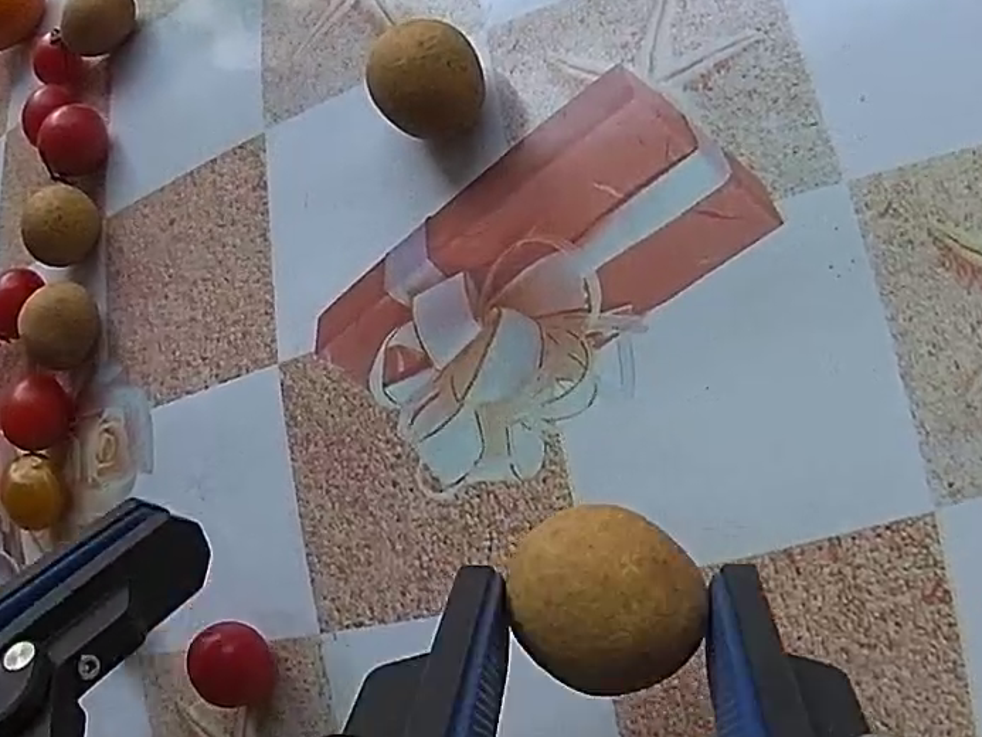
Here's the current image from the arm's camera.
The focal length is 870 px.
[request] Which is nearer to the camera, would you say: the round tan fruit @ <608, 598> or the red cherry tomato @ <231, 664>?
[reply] round tan fruit
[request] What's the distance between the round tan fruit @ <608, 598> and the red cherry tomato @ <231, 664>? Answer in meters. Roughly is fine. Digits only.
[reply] 0.11
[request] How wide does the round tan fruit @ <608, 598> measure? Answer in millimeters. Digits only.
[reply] 25
